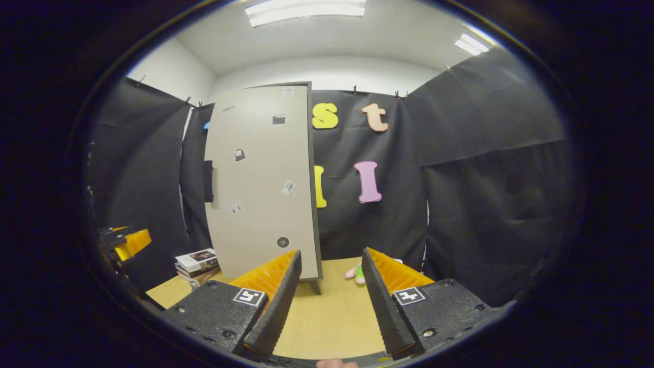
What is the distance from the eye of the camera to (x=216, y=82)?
1146 mm

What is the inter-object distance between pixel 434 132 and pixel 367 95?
58.3cm

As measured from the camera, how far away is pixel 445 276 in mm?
755

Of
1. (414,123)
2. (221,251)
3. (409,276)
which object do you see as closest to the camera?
(409,276)

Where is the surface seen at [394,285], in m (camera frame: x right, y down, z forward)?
(0.044, 0.074, 0.085)

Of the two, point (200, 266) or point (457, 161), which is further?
point (457, 161)

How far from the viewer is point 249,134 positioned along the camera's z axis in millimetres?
427

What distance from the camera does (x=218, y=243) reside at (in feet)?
1.300

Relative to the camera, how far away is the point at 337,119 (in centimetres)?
101.9

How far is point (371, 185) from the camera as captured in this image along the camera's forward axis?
98.1cm

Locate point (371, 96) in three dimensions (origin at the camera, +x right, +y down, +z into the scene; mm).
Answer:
(319, -770, 1020)

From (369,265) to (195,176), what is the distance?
1166 mm

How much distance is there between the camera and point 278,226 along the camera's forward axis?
0.437 metres

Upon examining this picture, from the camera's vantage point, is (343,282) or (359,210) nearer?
(343,282)

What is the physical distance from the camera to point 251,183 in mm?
426

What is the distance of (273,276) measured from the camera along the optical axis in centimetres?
10.0

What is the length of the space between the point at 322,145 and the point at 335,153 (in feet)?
0.320

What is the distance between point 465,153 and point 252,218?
1035 mm

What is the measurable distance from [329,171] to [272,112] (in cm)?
61.5

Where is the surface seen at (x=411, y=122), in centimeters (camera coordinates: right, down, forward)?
(58.8, -52.1, 98.0)

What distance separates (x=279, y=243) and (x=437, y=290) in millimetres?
440

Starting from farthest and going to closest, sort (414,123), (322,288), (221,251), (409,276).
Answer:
1. (414,123)
2. (322,288)
3. (221,251)
4. (409,276)

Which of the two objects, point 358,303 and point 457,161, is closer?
point 358,303
